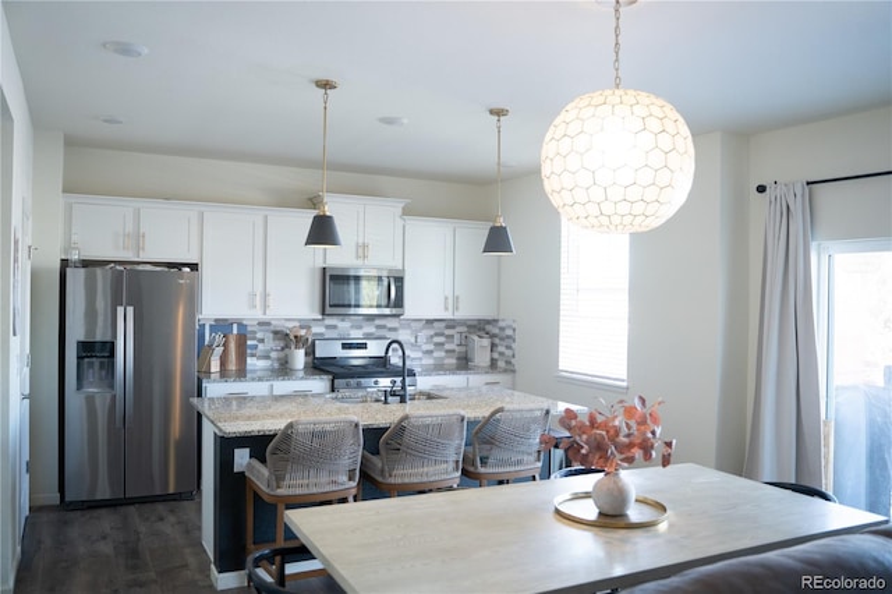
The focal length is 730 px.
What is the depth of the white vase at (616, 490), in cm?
240.2
